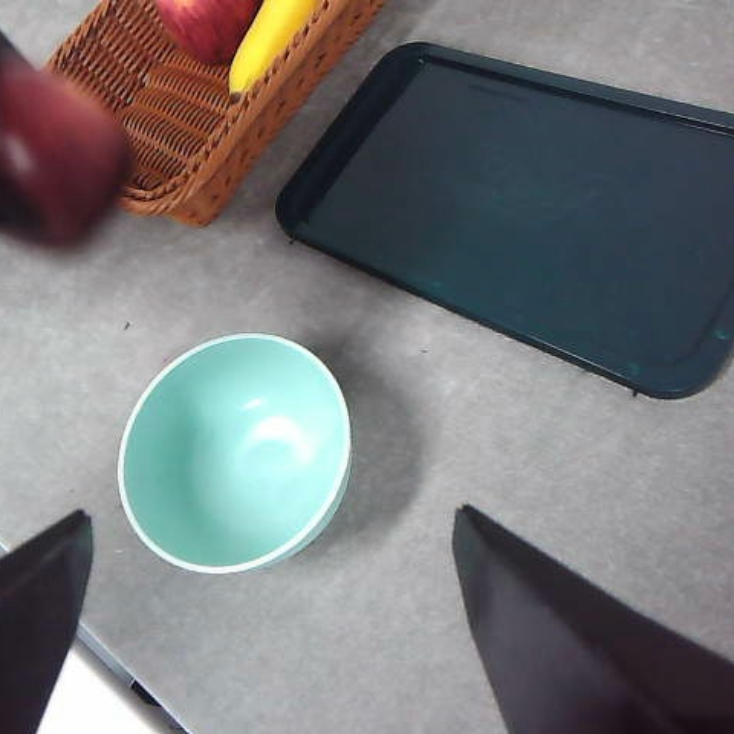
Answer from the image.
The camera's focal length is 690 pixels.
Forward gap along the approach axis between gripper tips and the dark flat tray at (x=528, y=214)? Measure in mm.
286 millimetres more.
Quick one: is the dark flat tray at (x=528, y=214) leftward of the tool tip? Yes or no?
No.
